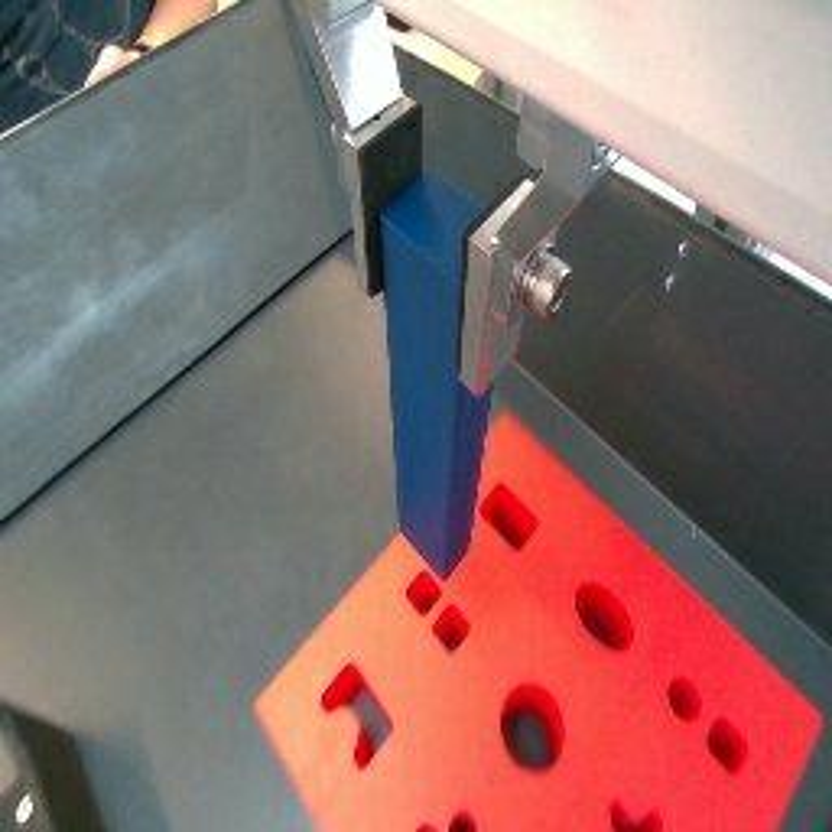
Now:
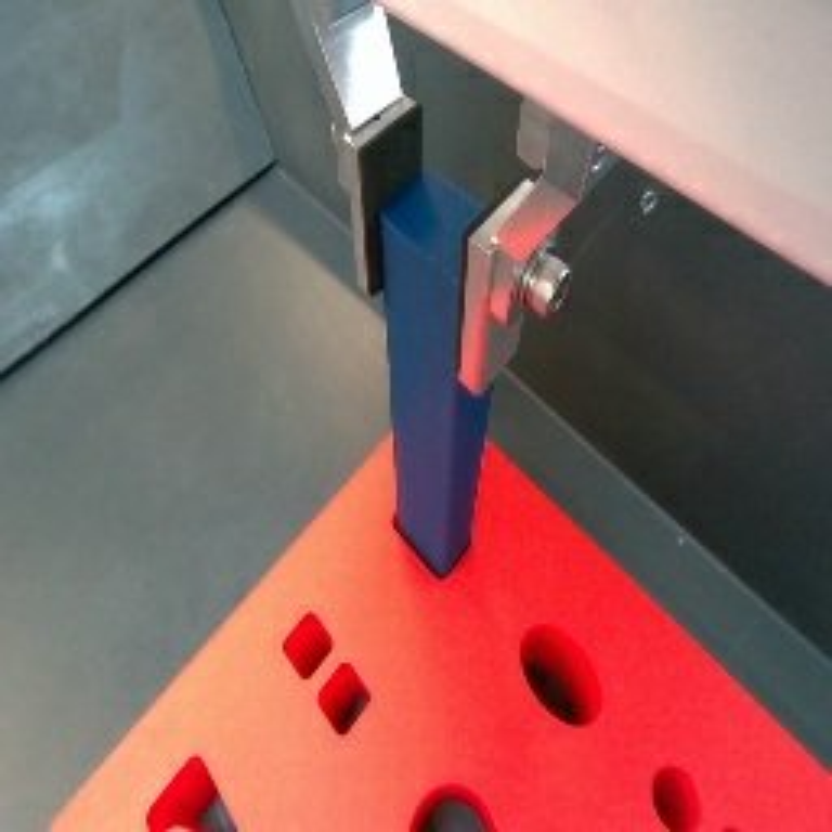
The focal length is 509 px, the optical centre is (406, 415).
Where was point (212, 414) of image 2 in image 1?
[325, 427]
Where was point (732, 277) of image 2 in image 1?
[729, 338]
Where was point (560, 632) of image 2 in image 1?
[603, 587]
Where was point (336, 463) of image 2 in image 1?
hidden
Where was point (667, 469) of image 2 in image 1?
[683, 476]
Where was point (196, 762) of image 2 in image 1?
[350, 667]
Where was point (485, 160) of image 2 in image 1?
hidden
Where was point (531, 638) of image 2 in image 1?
[582, 591]
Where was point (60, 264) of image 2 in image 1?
[201, 306]
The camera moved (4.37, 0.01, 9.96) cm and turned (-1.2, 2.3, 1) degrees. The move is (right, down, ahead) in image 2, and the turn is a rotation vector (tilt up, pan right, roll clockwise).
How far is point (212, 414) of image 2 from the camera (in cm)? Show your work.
Match in image 1: (325, 427)
Lens distortion: small
Corrected for the turn = (325, 427) rotated by (1.2, -2.3, -1) degrees = (304, 418)
Disparity in x = 304 - 212 = 92 px
Pixels from centre = 304 - 406 = -102 px
Depth = (focal length * move right - pixels from centre * move ahead) / disparity = (509 * 4.37 - (-102) * 9.96) / 92 = (2224.33 - (-1015.92)) / 92 = 3240.25 / 92 = 35.2 cm
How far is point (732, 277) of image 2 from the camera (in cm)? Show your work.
Match in image 1: (729, 338)
Lens distortion: small, but non-square pixels can throw off triangulation
Estimated depth: about 23.1 cm
